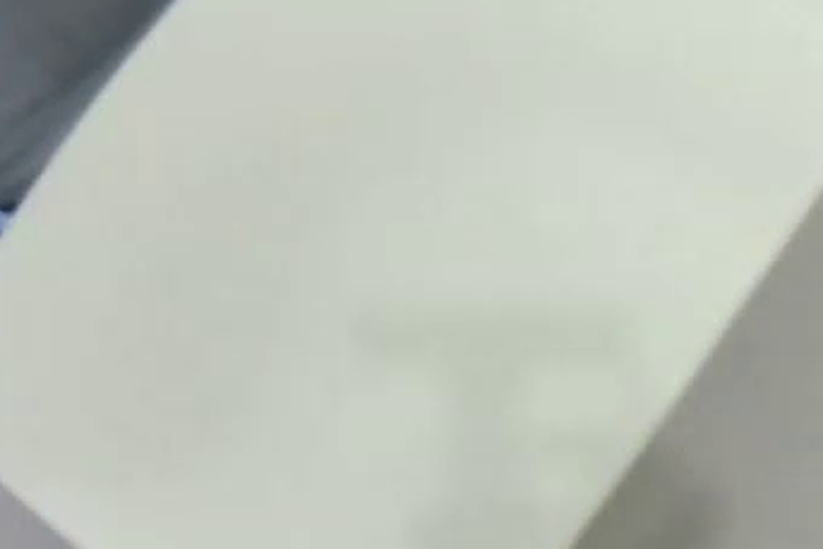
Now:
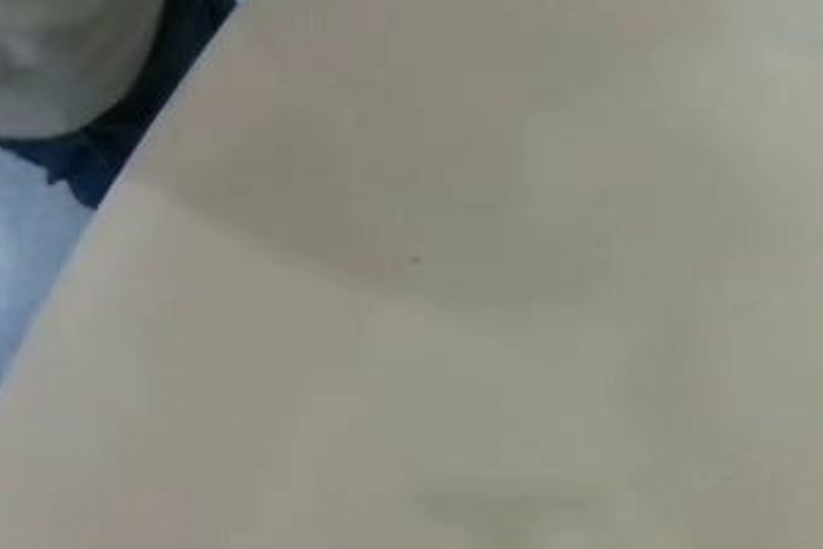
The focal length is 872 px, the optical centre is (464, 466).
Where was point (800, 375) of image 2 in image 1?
out of view
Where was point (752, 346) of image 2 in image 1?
[783, 536]
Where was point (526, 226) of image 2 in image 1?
hidden
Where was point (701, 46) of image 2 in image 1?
hidden
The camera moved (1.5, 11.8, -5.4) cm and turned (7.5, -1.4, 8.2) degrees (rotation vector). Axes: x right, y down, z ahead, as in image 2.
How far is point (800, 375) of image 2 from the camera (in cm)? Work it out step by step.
In image 1: out of view, so can't triangulate
Estimated depth ≈ 41.4 cm
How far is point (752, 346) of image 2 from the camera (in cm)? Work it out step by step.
In image 1: (783, 536)
Lens distortion: too large to triangulate
Estimated depth ≈ 41.7 cm
